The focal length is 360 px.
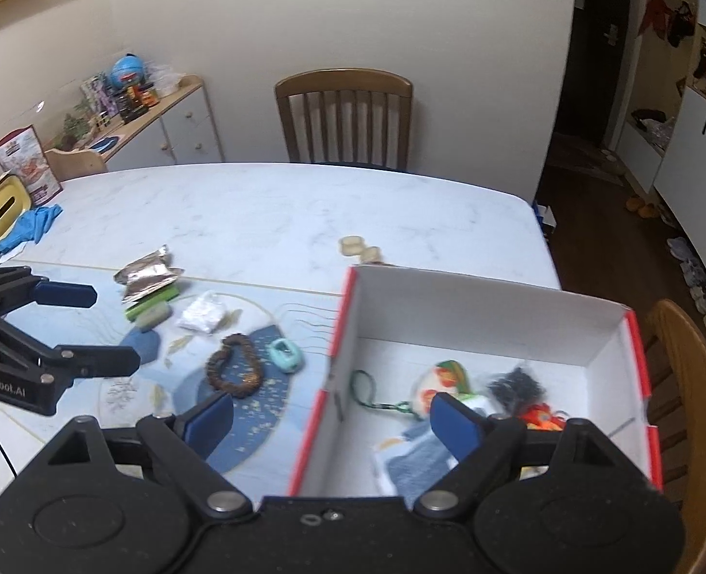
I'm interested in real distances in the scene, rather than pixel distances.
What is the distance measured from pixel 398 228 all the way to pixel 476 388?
26.0cm

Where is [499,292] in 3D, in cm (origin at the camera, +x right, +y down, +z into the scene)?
(13.2, 0.3, 30.6)

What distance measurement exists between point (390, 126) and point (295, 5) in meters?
0.55

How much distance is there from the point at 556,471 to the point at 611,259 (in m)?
2.00

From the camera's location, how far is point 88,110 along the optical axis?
2.853 feet

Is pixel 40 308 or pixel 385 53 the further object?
pixel 385 53

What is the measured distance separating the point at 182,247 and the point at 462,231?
16.67 inches

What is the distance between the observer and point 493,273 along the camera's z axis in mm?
456

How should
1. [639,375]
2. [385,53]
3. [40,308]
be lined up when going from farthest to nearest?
[385,53]
[40,308]
[639,375]

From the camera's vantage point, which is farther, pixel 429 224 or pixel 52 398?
pixel 429 224

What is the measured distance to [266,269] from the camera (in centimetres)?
47.2

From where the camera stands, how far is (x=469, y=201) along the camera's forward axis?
0.56m

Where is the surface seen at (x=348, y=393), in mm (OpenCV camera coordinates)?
(-4, 105, 348)

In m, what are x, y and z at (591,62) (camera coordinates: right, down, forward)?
(1.817, -1.732, 1.886)

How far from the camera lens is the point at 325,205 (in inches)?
22.09

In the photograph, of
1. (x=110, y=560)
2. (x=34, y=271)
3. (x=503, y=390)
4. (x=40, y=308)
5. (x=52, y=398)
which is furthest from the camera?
(x=34, y=271)

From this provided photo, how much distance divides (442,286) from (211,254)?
13.50 inches

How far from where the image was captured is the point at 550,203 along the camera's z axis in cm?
183.9

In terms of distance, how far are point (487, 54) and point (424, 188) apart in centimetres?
76.8

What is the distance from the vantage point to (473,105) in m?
1.10

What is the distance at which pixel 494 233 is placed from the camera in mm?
507

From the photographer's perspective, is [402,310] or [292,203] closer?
[402,310]

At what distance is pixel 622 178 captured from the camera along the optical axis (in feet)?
6.88
